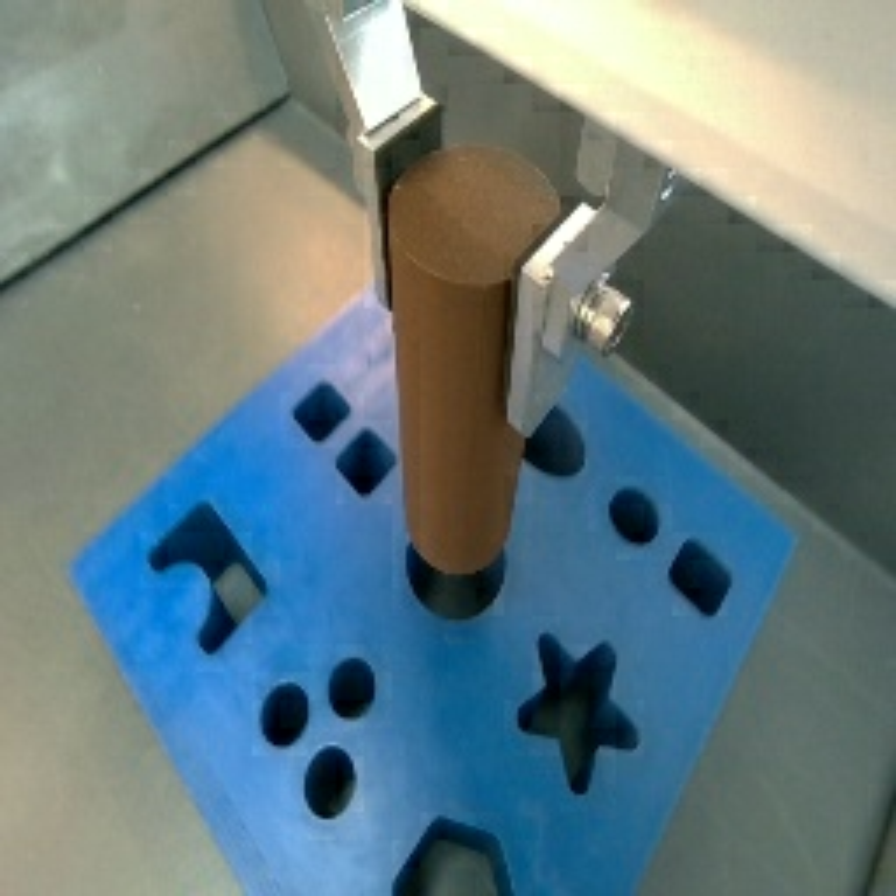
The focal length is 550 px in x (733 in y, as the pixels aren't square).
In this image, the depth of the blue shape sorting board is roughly 20.9 cm.
